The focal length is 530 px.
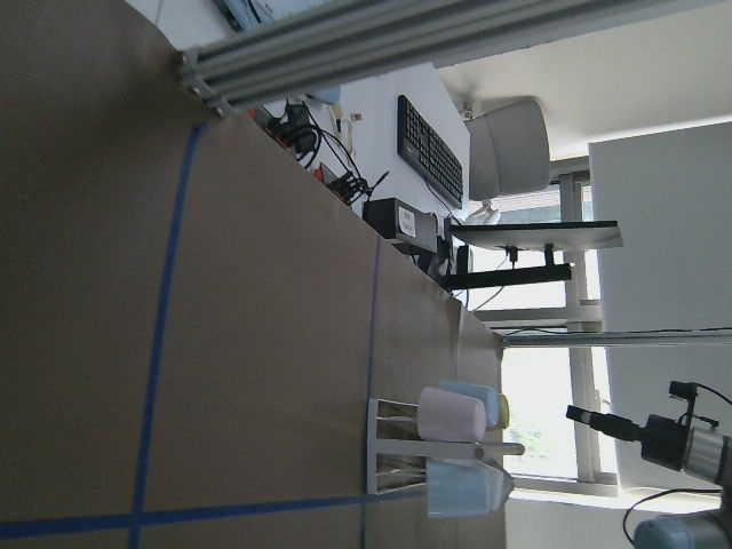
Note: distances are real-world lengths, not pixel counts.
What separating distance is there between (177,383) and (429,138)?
96.8 cm

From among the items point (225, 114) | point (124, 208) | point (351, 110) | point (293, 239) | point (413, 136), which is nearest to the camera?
point (124, 208)

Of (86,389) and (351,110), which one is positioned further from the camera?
(351,110)

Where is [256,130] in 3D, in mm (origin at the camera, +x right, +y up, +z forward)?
(-122, 163, 592)

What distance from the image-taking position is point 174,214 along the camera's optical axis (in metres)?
0.48

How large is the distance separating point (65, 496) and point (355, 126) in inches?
31.55

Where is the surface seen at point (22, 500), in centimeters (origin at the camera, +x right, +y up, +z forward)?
(-21.1, -13.7, 32.4)

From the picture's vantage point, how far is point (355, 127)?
100.0 cm

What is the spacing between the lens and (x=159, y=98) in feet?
1.54

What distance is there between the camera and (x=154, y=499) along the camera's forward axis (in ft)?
1.34

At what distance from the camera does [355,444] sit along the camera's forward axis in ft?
2.10

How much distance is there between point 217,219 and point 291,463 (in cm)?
25.9

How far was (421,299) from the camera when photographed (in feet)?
2.81

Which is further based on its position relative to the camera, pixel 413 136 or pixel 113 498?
pixel 413 136

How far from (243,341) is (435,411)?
13.80 inches

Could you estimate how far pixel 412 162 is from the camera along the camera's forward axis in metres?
1.17

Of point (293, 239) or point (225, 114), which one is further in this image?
point (293, 239)

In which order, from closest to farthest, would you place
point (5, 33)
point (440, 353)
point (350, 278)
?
point (5, 33) → point (350, 278) → point (440, 353)

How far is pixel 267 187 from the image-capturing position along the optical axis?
590mm

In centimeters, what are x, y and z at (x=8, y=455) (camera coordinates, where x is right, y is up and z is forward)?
(-21.8, -10.9, 32.2)

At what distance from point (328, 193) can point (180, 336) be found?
294 mm

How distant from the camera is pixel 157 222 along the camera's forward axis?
0.46 metres

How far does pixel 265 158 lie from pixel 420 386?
399 millimetres
